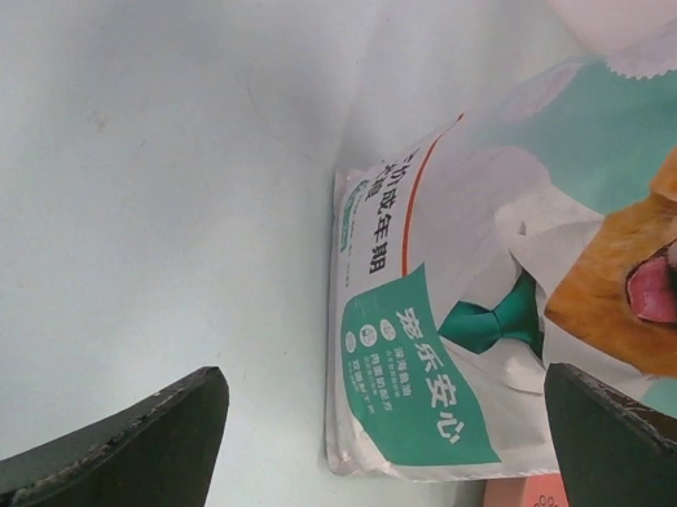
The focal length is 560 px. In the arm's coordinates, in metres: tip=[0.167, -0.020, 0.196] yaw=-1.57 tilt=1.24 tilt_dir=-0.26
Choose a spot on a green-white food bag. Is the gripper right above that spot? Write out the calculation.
Green-white food bag: at (489, 201)
Going straight down, the gripper lands at: (171, 430)
Offset right in the picture ≈ 0.073 m
Offset up in the picture ≈ 0.087 m
Picture right, in the arm's axes = (cos(yaw), sin(yaw)) = (cos(-1.57), sin(-1.57)) = (0.001, -1.000)
Picture up, in the arm's axes = (-sin(yaw), cos(yaw)) = (1.000, 0.001)
Move = offset right * picture right + offset up * picture up = 0.073 * (0.001, -1.000) + 0.087 * (1.000, 0.001) = (0.087, -0.073) m
Target = tip + move = (0.167, -0.020) + (0.087, -0.073) = (0.254, -0.093) m
Distance to move = sqrt(0.087^2 + (-0.073)^2) = 0.114 m
Lined up (within 0.02 m)? 0.114 >= 0.02, so no
